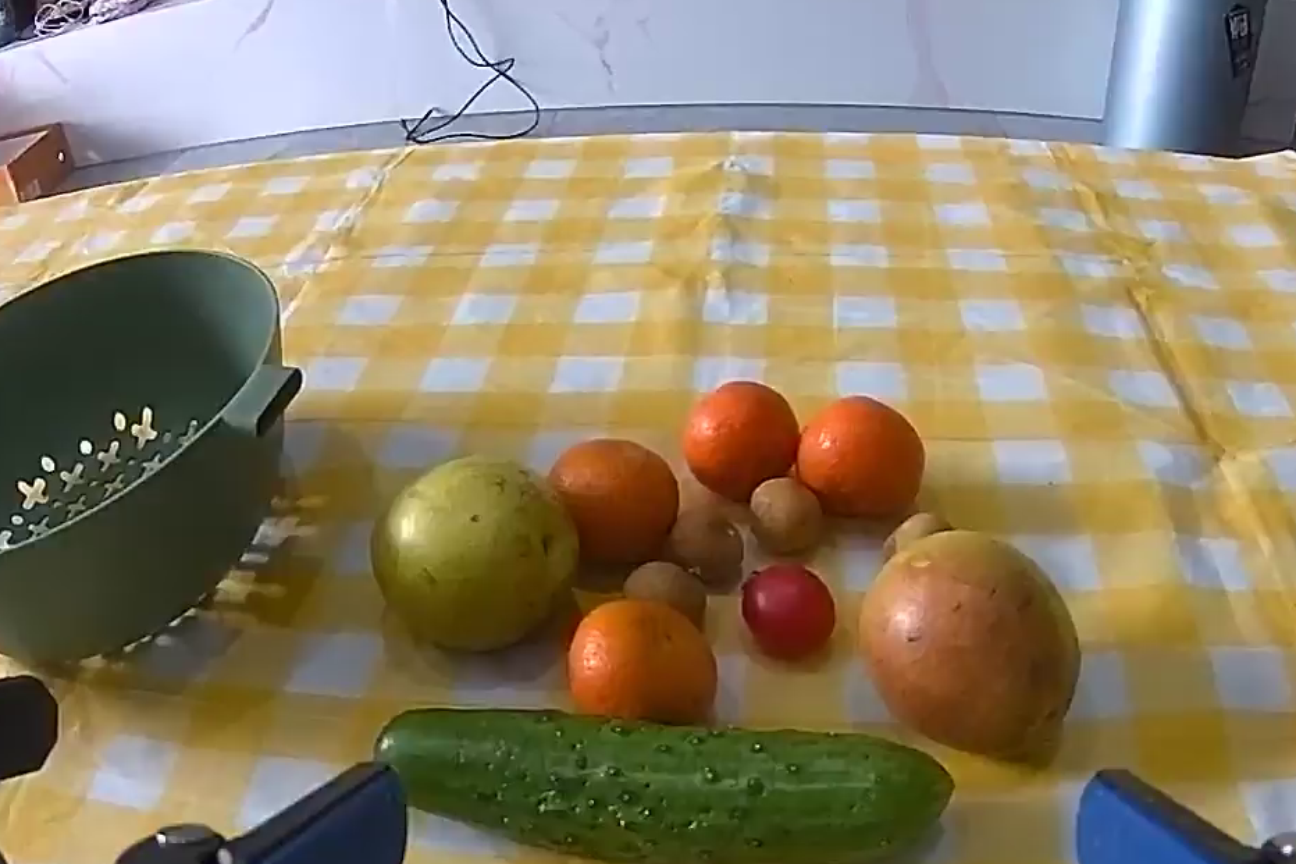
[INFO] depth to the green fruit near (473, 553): 0.303 meters
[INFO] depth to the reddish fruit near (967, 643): 0.279 meters
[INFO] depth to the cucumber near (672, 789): 0.263 meters
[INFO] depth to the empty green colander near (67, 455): 0.408 meters
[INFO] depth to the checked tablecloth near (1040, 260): 0.530 meters
